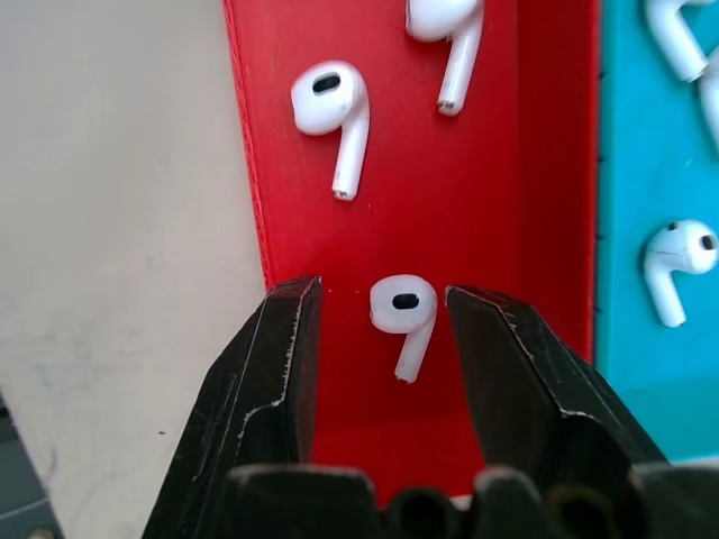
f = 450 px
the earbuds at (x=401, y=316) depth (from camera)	0.119 metres
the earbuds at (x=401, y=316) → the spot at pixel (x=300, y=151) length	0.052 metres
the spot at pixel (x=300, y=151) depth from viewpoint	0.121 metres
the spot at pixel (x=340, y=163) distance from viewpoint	0.117 metres
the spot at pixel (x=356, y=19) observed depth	0.113 metres
